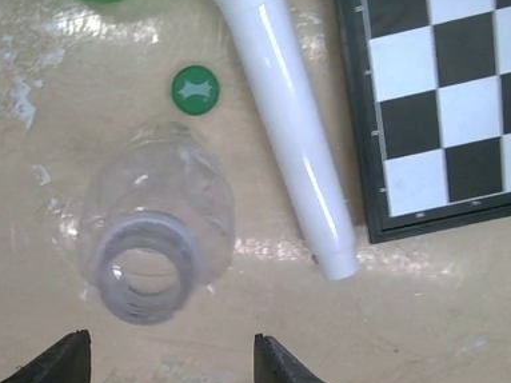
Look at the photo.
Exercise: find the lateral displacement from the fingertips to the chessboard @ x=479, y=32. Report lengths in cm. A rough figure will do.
right 17 cm
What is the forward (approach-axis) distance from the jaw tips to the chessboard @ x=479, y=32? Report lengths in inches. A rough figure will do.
8 in
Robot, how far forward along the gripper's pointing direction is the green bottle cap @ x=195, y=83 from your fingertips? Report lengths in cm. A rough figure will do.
21 cm
